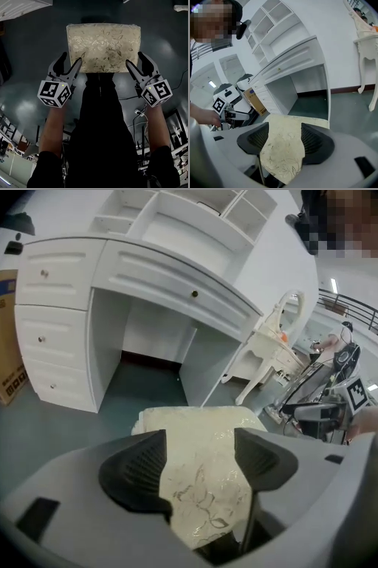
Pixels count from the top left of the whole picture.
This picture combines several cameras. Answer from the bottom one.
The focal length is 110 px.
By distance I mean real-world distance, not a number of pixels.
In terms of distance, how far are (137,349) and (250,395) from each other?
159.6 cm

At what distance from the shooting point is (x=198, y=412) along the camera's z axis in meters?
0.258

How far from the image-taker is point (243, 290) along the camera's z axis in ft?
2.686

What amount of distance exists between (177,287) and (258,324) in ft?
4.043

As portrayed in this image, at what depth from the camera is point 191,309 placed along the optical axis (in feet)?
1.098

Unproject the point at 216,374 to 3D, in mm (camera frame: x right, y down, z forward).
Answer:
(157, -23, 620)

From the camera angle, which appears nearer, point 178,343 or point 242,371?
point 178,343

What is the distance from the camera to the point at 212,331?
0.733 m

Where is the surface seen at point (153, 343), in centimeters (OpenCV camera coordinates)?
(-32.6, -32.1, 99.4)

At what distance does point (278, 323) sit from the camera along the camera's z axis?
3.452ft

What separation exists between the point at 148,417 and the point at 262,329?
1.391 meters

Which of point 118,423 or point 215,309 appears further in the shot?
point 118,423

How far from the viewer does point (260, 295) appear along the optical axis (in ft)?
2.838

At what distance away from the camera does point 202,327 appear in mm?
891

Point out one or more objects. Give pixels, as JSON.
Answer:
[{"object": "dressing table", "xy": [159, 263]}]

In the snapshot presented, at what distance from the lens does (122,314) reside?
0.621 metres

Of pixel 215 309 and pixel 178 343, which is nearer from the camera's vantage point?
pixel 215 309

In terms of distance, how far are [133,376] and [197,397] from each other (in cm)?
56.5
